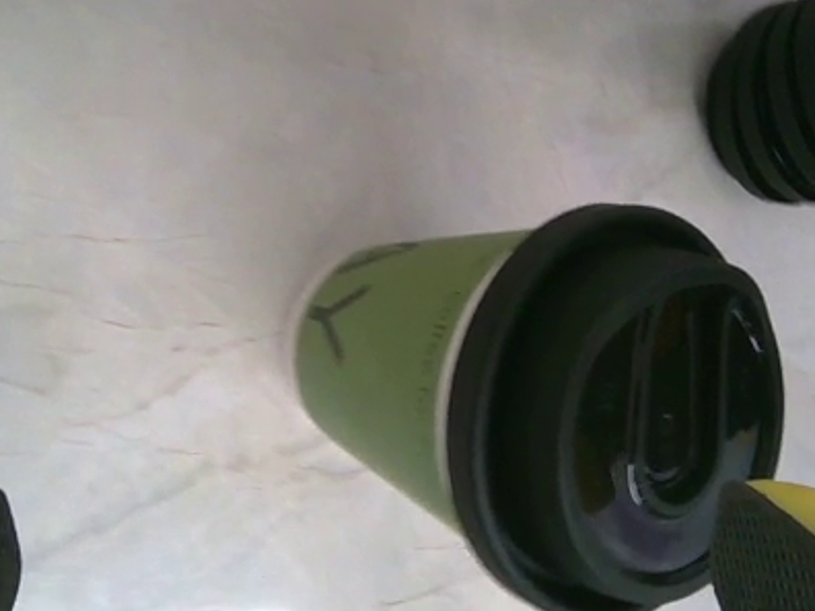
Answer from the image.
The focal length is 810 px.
Relative to where the hand is now, is the cup at (534, 404) left or right? Looks like right.
Please tell me the depth of the cup at (534, 404) as seen from the camera. Answer in mm. Close to 150 mm.
